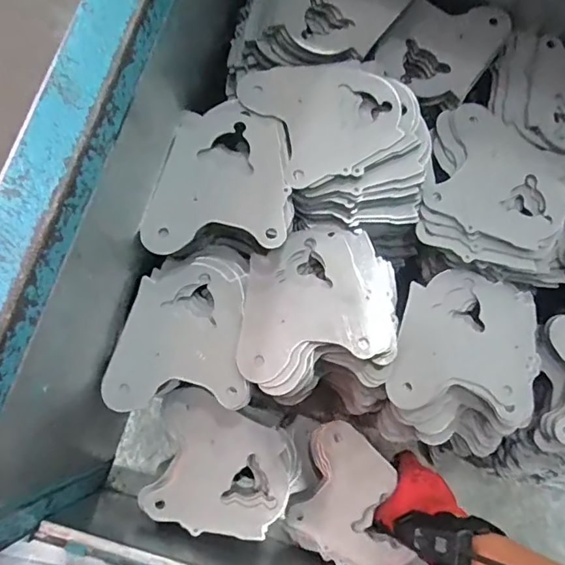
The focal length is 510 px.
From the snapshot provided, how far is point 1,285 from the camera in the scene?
0.980 ft

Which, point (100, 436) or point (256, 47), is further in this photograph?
point (100, 436)

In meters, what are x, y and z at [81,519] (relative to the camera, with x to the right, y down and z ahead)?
(-0.238, 0.281, 0.605)

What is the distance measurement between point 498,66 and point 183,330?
493 millimetres

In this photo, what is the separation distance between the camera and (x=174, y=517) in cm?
51.4

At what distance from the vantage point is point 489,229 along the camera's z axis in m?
0.52

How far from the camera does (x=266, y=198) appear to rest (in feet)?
1.61

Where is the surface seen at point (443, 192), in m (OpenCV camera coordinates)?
(0.167, -0.094, 0.531)

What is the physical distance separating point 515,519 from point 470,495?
7.0 cm

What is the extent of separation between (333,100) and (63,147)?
29.8cm

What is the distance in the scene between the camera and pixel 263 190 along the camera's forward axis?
0.49m

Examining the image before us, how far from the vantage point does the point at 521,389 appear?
51.7 centimetres

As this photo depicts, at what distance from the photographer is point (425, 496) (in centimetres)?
54.3

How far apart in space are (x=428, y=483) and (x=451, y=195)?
0.31 m

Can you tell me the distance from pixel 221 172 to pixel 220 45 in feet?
0.74

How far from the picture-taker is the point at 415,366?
512 mm

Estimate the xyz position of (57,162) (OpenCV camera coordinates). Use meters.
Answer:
(-0.143, -0.076, 0.323)

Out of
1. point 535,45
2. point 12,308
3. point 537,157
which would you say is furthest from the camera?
point 535,45

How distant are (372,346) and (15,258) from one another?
31.4cm

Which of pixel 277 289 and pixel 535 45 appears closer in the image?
pixel 277 289

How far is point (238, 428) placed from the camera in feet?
1.76

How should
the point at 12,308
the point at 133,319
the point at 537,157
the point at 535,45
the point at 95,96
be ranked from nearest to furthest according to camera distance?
the point at 12,308, the point at 95,96, the point at 133,319, the point at 537,157, the point at 535,45

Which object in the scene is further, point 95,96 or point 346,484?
point 346,484
